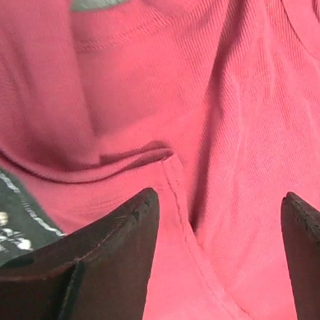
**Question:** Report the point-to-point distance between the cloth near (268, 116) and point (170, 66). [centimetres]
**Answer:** 8 centimetres.

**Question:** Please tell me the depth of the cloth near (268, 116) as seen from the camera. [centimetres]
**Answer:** 23 centimetres.

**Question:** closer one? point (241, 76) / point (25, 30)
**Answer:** Point (25, 30).

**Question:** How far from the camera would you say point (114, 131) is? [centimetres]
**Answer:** 21 centimetres.

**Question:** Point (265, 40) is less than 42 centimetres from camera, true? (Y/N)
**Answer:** Y.

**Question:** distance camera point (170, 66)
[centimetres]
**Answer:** 20 centimetres.

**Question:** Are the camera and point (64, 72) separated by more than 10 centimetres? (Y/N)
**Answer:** Y.

